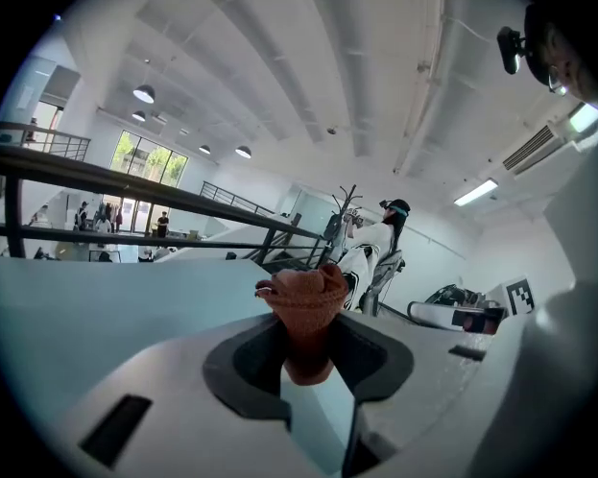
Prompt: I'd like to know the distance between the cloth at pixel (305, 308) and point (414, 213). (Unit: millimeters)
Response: 4402 millimeters.

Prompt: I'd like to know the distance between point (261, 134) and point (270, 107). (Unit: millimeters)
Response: 1756 millimeters.

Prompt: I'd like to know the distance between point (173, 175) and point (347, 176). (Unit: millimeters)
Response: 7108 millimeters.

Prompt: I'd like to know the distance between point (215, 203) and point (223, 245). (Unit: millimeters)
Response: 278 millimeters.

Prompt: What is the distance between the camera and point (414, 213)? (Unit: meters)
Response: 3.195 meters.

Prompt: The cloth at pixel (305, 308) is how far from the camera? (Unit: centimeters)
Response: 9.1 centimeters.

